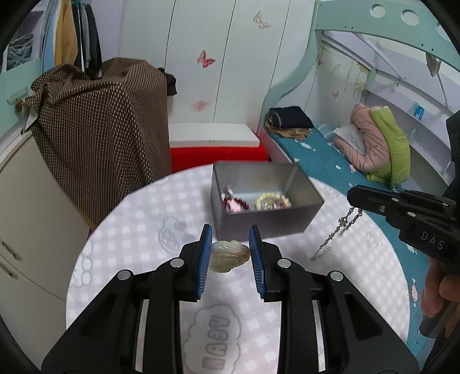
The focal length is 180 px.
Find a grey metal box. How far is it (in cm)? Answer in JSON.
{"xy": [267, 219], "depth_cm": 20.6}
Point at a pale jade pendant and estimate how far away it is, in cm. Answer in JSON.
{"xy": [228, 256], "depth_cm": 11.7}
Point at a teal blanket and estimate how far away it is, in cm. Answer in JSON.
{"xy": [331, 161], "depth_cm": 105.4}
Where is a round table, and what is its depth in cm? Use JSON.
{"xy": [138, 219], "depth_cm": 23.3}
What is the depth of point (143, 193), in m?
0.27
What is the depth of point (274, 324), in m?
0.15
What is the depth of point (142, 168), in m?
0.55
